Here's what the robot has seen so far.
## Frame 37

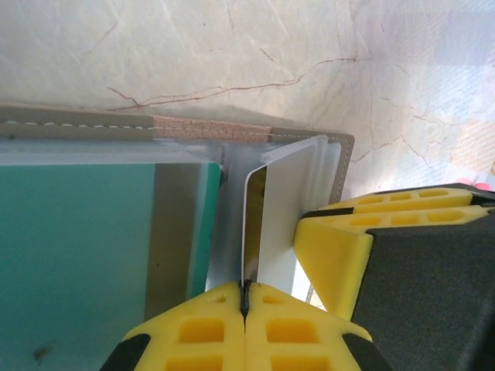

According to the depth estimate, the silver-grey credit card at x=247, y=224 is 9.9 cm from the camera.
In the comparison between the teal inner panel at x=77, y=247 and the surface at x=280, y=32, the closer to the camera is the teal inner panel at x=77, y=247.
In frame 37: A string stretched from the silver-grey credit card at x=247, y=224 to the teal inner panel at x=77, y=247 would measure 5.1 cm.
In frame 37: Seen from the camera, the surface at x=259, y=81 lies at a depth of 9.6 cm.
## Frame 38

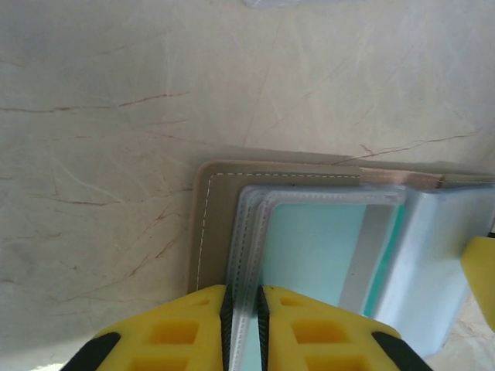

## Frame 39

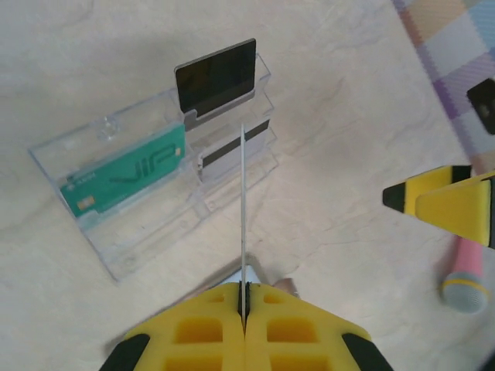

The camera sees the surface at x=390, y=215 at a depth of 43.4 cm.
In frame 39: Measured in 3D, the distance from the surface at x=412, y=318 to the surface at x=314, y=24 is 45.4 cm.
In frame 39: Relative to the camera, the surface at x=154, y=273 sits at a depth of 27.9 cm.
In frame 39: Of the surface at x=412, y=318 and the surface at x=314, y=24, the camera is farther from the surface at x=314, y=24.
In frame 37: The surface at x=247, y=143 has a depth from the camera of 10.1 cm.
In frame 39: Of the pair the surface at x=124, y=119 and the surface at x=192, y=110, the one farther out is the surface at x=124, y=119.
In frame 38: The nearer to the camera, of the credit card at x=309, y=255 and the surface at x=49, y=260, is the surface at x=49, y=260.
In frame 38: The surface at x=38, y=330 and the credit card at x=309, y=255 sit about 8.3 cm from each other.
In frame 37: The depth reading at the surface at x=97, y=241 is 6.5 cm.
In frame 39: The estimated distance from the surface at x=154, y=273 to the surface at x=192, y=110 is 15.2 cm.
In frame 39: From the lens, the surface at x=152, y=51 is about 34.1 cm away.
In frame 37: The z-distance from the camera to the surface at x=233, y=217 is 9.9 cm.
